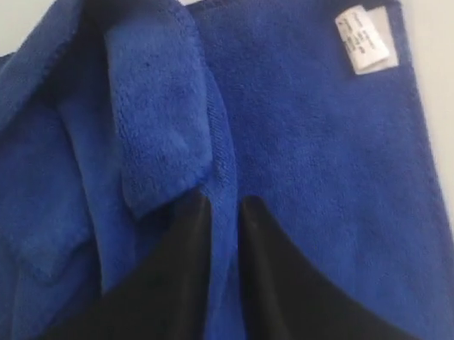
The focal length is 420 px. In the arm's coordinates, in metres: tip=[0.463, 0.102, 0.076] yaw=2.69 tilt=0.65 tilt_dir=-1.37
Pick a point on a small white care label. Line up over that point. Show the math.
Small white care label: pixel (363, 39)
Where the gripper would land: (282, 213)
Error right in the image ≈ 0.034 m
Error up in the image ≈ 0.072 m
Image right, in the arm's axes = (cos(yaw), sin(yaw)) = (cos(2.69), sin(2.69)) = (-0.900, 0.436)
Image up, in the arm's axes = (-sin(yaw), cos(yaw)) = (-0.436, -0.900)
Move = error right × image right + error up × image up = 0.034 × (-0.900, 0.436) + 0.072 × (-0.436, -0.900) = (-0.062, -0.050) m
New position = tip + move = (0.463, 0.102) + (-0.062, -0.050) = (0.401, 0.052) m
Distance to move = √((-0.062)² + (-0.050)²) = 0.080 m
Already lined up (within 0.02 m)? 0.080 ≥ 0.02, so no
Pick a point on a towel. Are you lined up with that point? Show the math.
Towel: pixel (310, 142)
Where the gripper would land: (282, 213)
Error right in the image ≈ 0.012 m
Error up in the image ≈ 0.030 m
Image right, in the arm's axes = (cos(yaw), sin(yaw)) = (cos(2.69), sin(2.69)) = (-0.900, 0.436)
Image up, in the arm's axes = (-sin(yaw), cos(yaw)) = (-0.436, -0.900)
Move = error right × image right + error up × image up = 0.012 × (-0.900, 0.436) + 0.030 × (-0.436, -0.900) = (-0.024, -0.022) m
New position = tip + move = (0.463, 0.102) + (-0.024, -0.022) = (0.439, 0.080) m
Distance to move = √((-0.024)² + (-0.022)²) = 0.033 m
Lined up (within 0.02 m)? 0.033 ≥ 0.02, so no
